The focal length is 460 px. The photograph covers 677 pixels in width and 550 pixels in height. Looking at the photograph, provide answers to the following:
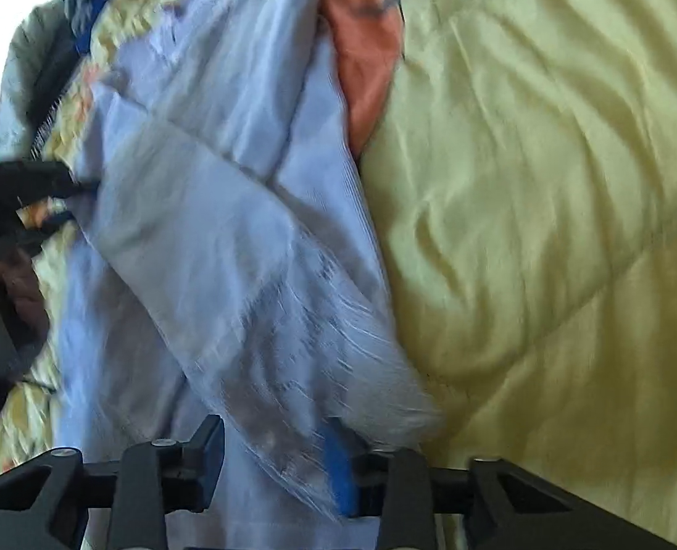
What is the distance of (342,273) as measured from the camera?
178 mm

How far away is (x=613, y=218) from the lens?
0.400ft

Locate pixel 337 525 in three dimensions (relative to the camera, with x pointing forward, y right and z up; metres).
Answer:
(0.143, 0.002, -0.086)

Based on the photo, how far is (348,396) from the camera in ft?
0.519

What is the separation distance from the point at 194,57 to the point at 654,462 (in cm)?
37.9

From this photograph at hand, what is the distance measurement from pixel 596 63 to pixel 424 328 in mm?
117

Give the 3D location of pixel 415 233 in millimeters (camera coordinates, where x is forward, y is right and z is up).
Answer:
(166, 28, 15)

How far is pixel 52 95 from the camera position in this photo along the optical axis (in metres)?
0.780

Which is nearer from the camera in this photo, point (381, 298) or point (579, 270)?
point (579, 270)

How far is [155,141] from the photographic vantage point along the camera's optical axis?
0.323 metres

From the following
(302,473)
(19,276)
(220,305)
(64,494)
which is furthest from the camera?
(19,276)

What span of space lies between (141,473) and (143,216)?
0.254 m

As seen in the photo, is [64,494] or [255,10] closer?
[64,494]

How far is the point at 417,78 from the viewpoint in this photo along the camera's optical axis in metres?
0.185

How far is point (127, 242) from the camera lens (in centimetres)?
29.7

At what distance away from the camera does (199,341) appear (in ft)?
0.708

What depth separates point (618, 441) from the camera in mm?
104

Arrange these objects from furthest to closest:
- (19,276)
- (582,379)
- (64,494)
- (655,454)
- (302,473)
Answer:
(19,276) > (302,473) > (582,379) > (655,454) > (64,494)

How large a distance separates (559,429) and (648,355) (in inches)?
1.32

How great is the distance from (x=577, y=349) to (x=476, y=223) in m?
0.055

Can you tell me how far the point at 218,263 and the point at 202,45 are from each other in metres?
0.212

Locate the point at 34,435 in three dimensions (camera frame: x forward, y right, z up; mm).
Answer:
(325, -267, -140)

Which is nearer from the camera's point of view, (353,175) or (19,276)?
(353,175)
